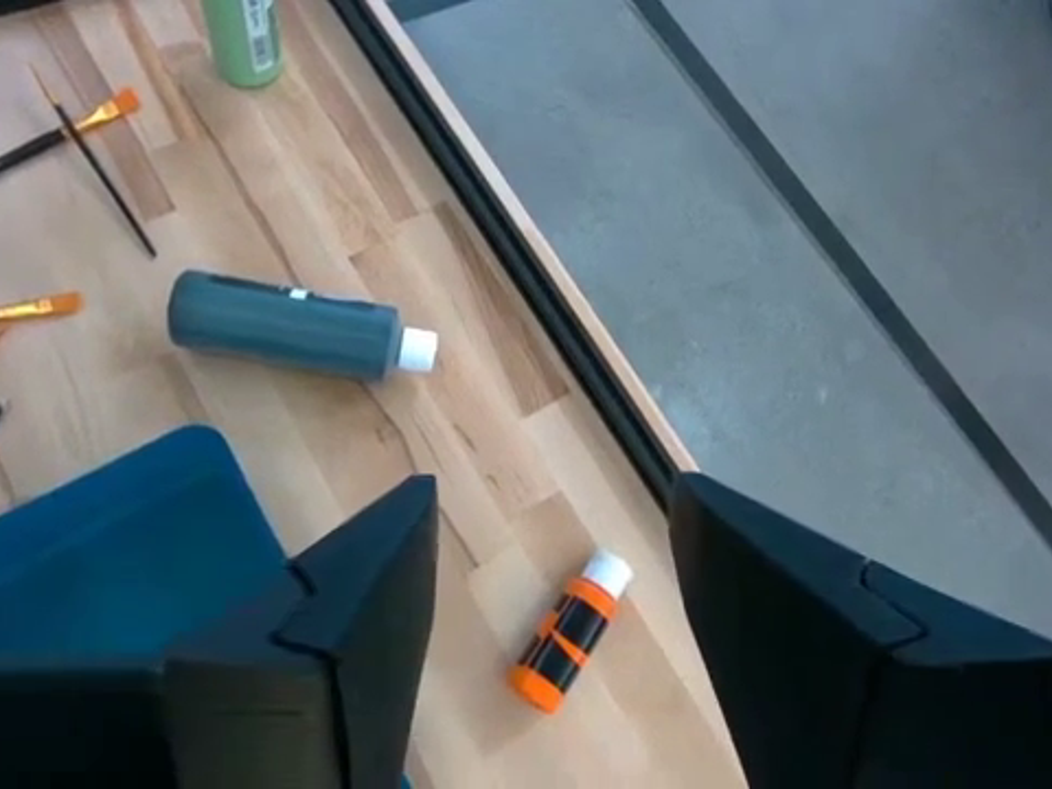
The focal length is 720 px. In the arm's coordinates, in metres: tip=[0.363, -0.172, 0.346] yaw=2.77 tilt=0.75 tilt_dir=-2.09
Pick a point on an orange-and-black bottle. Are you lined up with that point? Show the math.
Orange-and-black bottle: at (564, 636)
Where the gripper would land if lowered straight down: (440, 631)
Gap right in the image ≈ 0.071 m
Gap up in the image ≈ -0.003 m
Image right, in the arm's axes = (cos(yaw), sin(yaw)) = (cos(2.77), sin(2.77)) = (-0.932, 0.363)
Image up, in the arm's axes = (-sin(yaw), cos(yaw)) = (-0.363, -0.932)
Move = gap right * image right + gap up * image up = 0.071 * (-0.932, 0.363) + (-0.003) * (-0.363, -0.932) = (-0.065, 0.029) m
New position = tip + move = (0.363, -0.172) + (-0.065, 0.029) = (0.298, -0.143) m
Length of the move = sqrt((-0.065)^2 + 0.029^2) = 0.071 m
Lined up (within 0.02 m)? 0.071 >= 0.02, so no
